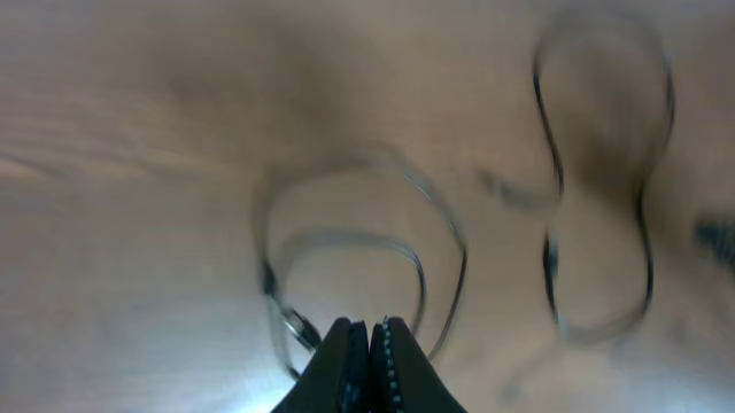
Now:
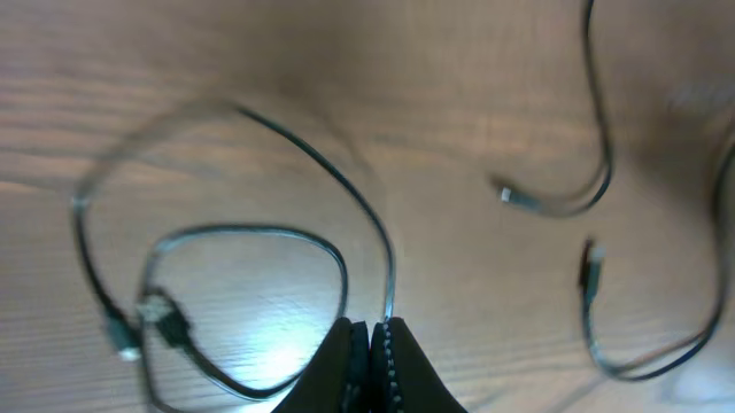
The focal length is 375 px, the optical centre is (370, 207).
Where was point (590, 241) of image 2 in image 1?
[548, 233]
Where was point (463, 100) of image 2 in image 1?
[452, 122]
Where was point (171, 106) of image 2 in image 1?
[245, 115]
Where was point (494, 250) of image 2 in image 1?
[478, 233]
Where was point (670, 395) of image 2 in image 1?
[618, 356]
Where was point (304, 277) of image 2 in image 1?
[338, 245]
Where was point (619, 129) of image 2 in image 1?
[565, 149]
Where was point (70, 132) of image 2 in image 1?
[172, 129]
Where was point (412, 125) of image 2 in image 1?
[416, 138]
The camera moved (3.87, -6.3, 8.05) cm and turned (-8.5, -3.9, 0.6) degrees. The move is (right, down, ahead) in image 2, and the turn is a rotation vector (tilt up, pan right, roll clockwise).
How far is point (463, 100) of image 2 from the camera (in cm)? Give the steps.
In image 1: (452, 122)
Lens distortion: small
With the camera's turn undone = (452, 122) rotated by (8.5, 3.9, -0.6) degrees = (483, 58)
Disparity in y = 58 - 100 = -42 px
Pixels from centre = 58 - 207 = -149 px
Depth = (focal length · move down - pixels from centre · move ahead) / disparity = (375 · (-6.3) - (-149) · 8.05) / (-42) = (-2362.5 - (-1199.45)) / (-42) = -1163.05 / (-42) = 27.7 cm
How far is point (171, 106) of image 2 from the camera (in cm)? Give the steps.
In image 1: (245, 115)
Lens distortion: small
With the camera's turn undone = (245, 115) rotated by (8.5, 3.9, -0.6) degrees = (266, 57)
Disparity in x = 266 - 171 = 95 px
Pixels from centre = 266 - 370 = -104 px
Depth = (focal length · move right - pixels from centre · move ahead) / disparity = (375 · 3.87 - (-104) · 8.05) / 95 = (1451.25 - (-837.2)) / 95 = 2288.45 / 95 = 24.1 cm
